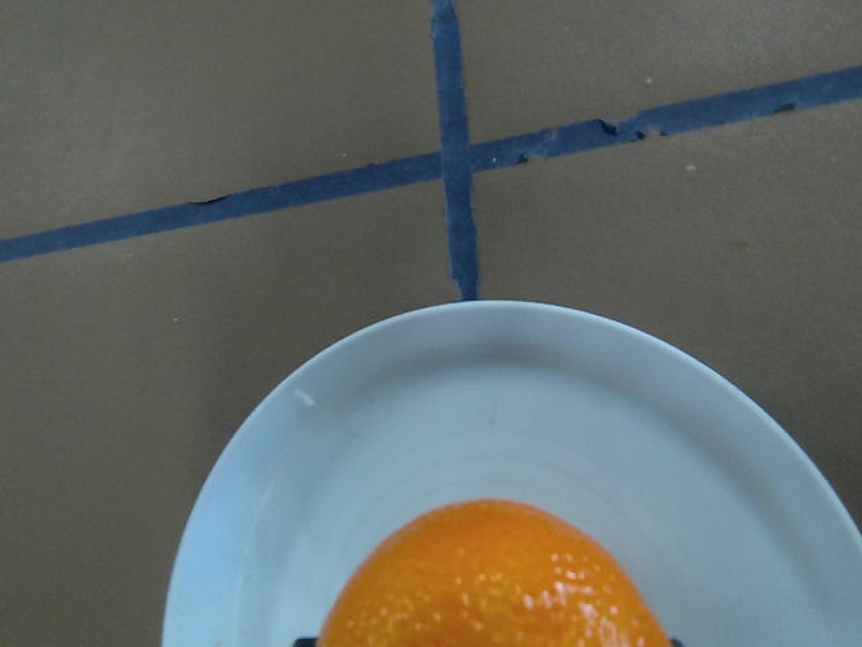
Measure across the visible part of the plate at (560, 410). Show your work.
Actual size ≈ 16.5 cm
Opposite edges: (210, 474), (819, 474)
Apparent size = 819 - 210 = 609 px
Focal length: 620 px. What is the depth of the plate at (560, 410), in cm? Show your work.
Distance = focal length · actual size / apparent size = 620 · 16.5 / 609 = 16.8 cm
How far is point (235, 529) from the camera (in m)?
0.195
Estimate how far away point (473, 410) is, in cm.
18.4
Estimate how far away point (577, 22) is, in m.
0.205
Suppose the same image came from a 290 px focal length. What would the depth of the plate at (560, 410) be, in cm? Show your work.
Distance = focal length · actual size / apparent size = 290 · 16.5 / 609 = 7.9 cm
